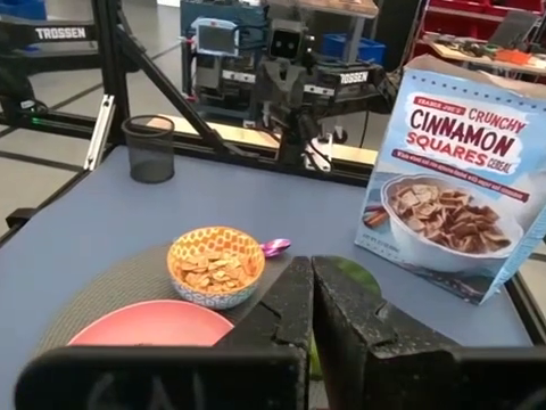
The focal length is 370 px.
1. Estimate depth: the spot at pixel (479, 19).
I'd estimate 365.3 cm.
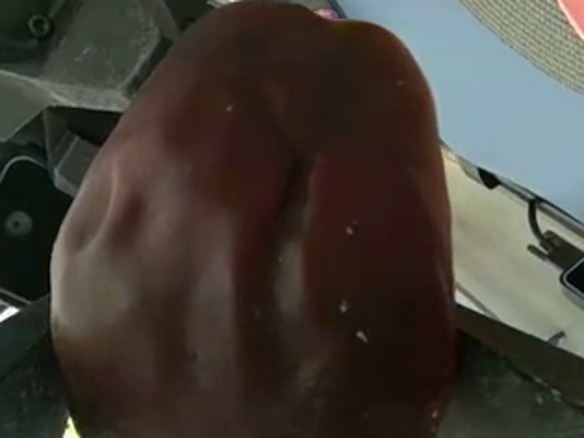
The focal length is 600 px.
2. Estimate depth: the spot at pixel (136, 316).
I'd estimate 7.6 cm.
